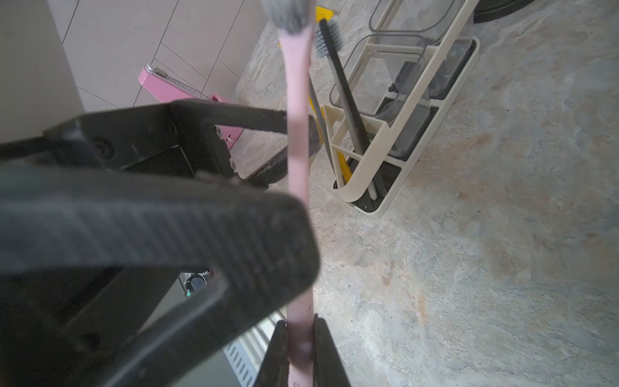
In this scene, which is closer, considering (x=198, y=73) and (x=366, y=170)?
(x=366, y=170)

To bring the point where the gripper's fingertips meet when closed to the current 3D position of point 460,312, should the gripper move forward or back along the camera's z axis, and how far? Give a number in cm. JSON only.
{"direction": "forward", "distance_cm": 12.7}

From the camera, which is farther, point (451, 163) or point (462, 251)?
point (451, 163)

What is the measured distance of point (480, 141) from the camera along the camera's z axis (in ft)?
0.803

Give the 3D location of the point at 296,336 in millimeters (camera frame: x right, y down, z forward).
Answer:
(-1, 46, 82)

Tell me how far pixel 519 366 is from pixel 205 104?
1.038 ft

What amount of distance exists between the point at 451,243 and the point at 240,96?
0.564m

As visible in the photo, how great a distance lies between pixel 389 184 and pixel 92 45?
66.2 cm

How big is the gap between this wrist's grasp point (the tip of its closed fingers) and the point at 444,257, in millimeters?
216

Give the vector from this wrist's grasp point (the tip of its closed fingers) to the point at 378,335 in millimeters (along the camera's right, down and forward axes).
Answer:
(94, 95, 167)

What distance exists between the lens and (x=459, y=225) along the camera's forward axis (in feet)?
0.782

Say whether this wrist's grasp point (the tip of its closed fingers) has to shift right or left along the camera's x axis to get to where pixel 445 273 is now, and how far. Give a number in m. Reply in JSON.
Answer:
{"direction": "right", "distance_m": 0.158}

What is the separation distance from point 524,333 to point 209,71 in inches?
30.23

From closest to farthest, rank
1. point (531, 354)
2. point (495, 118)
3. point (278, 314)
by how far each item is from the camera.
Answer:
point (531, 354)
point (495, 118)
point (278, 314)

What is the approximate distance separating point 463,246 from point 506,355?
93 mm

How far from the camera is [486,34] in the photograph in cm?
26.5

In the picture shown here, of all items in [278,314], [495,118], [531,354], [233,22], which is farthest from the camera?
[233,22]

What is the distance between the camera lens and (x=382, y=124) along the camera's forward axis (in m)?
0.193

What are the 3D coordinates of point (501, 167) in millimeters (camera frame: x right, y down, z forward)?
(213, -37, 229)

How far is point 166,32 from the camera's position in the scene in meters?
0.526

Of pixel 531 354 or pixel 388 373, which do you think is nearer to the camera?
pixel 531 354

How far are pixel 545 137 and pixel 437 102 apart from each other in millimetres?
104

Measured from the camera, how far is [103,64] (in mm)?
488

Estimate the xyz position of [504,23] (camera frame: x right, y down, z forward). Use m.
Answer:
(0.242, -0.201, 0.257)

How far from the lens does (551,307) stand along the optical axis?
0.188 meters

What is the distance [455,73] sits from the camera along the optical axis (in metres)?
0.259

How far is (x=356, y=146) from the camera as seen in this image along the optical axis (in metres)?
0.210
